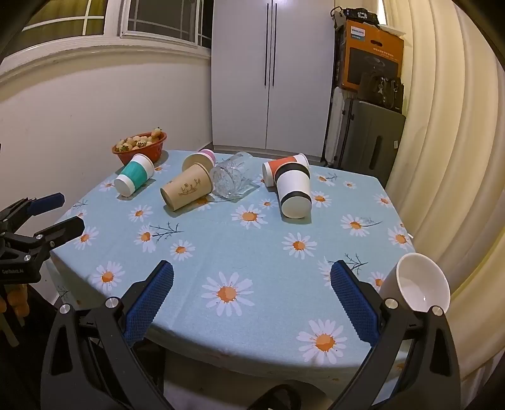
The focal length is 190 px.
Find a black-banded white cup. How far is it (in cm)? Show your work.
Position in the image: (292, 178)
Edges: (277, 191), (309, 189)
Size in the image = √((309 - 277)² + (191 - 189)²) = 32 px
Real size ≈ 5.8 cm
Distance = focal length · real size / size in the image = 190 · 5.8 / 32 = 34.4 cm
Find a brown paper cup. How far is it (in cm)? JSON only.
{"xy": [192, 184], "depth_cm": 34.3}
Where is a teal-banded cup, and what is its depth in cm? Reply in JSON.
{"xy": [139, 170], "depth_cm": 39.2}
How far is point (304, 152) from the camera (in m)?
1.604
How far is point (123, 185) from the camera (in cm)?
36.5
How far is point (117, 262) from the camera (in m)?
0.246
